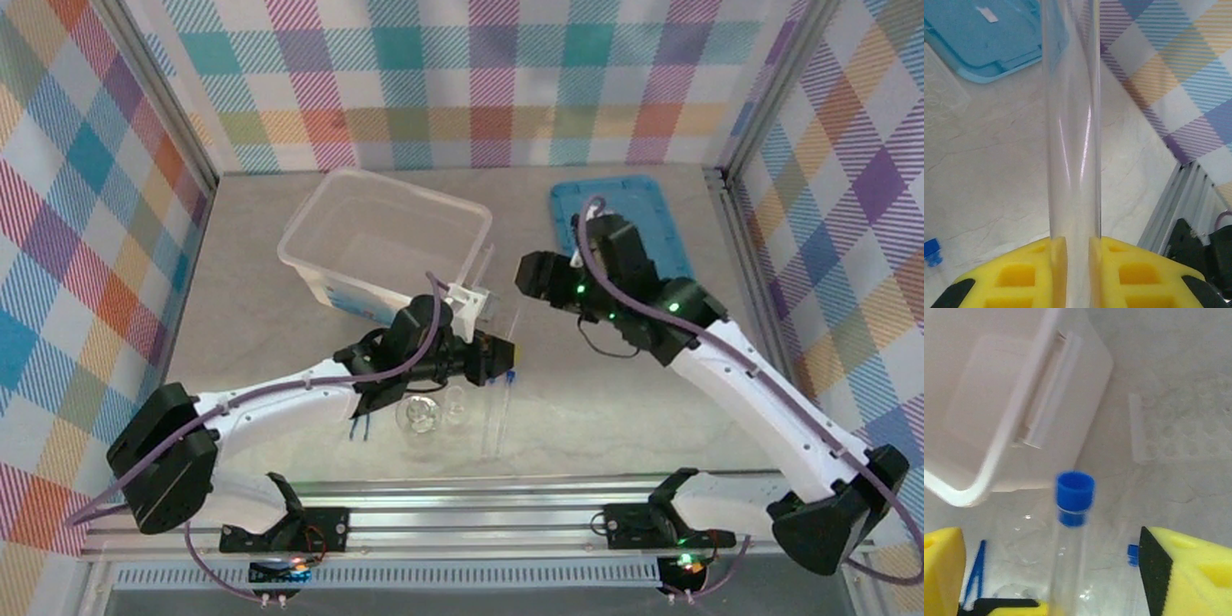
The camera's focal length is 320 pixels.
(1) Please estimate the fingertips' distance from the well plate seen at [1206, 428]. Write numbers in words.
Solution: twenty-nine centimetres
